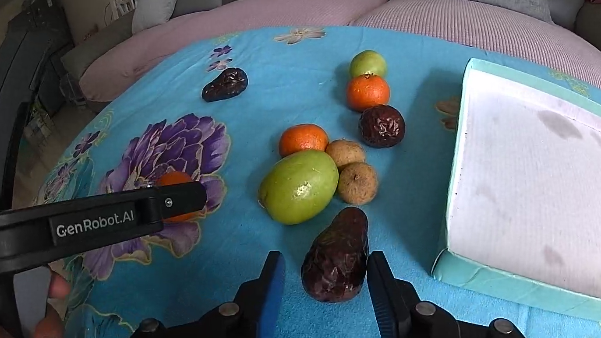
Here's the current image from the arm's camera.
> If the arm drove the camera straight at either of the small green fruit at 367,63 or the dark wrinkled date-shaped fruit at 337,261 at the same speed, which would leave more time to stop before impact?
the small green fruit
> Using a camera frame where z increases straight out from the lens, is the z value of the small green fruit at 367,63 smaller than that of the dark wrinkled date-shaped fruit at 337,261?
no
